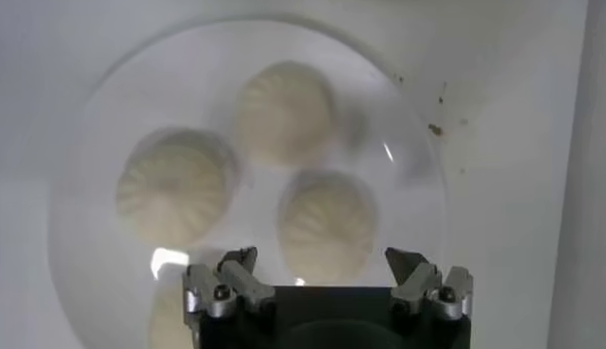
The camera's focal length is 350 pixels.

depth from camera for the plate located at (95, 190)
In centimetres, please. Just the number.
26.7

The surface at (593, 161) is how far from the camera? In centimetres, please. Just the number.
33.6

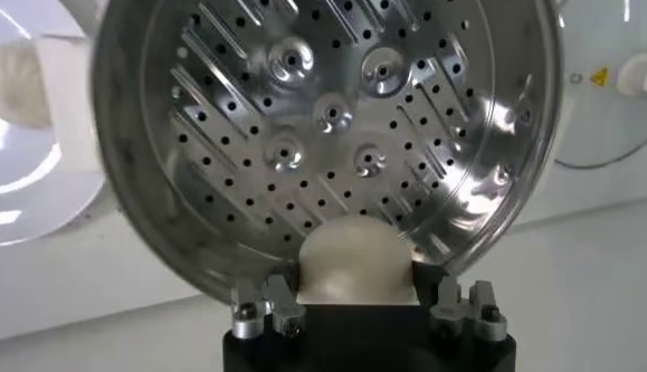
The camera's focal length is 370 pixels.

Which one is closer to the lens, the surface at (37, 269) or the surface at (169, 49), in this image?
surface at (169, 49)

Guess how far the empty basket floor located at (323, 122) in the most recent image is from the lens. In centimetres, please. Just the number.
30.2

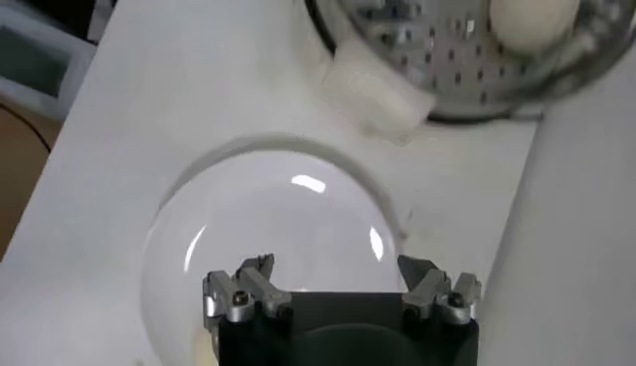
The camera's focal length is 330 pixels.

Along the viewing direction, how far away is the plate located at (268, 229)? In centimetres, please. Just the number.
42.6

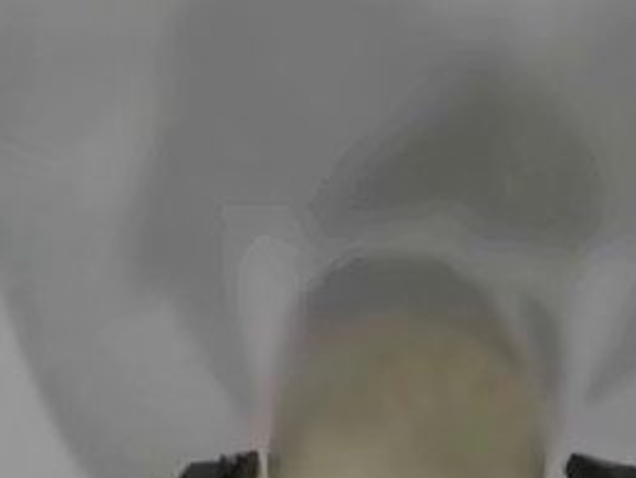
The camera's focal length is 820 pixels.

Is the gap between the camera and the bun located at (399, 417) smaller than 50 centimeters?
Yes

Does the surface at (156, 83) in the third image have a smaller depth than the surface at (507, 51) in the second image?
No

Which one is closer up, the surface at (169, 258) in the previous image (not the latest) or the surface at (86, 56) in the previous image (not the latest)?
surface at (169, 258) in the previous image (not the latest)

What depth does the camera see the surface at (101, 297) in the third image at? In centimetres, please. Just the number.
39.1

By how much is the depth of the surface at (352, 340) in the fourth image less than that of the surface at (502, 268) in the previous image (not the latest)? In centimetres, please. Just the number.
24.7

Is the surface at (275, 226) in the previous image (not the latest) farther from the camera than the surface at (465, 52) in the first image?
Yes

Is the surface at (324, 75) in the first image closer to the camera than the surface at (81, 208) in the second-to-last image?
Yes

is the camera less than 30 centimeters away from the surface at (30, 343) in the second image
No

